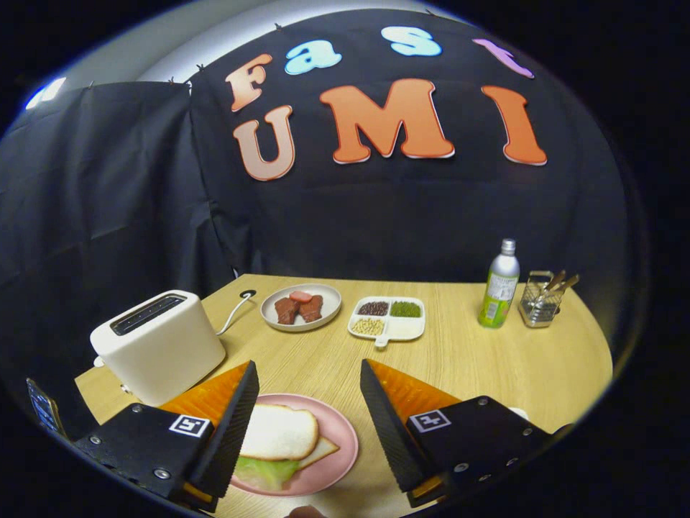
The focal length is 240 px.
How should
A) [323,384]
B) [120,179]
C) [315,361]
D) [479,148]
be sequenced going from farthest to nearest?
1. [120,179]
2. [479,148]
3. [315,361]
4. [323,384]

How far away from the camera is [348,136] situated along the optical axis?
659 mm

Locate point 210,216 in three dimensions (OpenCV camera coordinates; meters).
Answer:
(-0.665, -0.254, 1.036)

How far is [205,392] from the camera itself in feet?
0.273

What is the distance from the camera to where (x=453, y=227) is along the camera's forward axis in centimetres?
65.1

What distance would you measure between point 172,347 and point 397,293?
1.773 ft

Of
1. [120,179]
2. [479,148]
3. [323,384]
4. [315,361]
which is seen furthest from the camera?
[120,179]

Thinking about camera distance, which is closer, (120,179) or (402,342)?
(402,342)

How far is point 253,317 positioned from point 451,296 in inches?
20.28

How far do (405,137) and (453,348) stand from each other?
629mm

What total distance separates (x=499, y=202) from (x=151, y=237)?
1318mm

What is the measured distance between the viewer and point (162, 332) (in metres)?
0.253

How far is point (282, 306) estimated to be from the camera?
55.3cm

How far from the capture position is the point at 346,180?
0.737 meters

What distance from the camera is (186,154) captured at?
0.895m

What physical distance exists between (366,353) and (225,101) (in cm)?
127.4

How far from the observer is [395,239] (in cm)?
74.7

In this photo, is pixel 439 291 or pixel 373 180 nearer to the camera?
pixel 439 291

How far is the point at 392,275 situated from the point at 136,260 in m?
1.042

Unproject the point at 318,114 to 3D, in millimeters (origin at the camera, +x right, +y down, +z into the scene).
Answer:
(-68, -566, 662)

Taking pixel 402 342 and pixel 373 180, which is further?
pixel 373 180

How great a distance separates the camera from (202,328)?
13.01 inches

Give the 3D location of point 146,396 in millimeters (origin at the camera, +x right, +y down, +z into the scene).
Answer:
(-290, 240, 198)
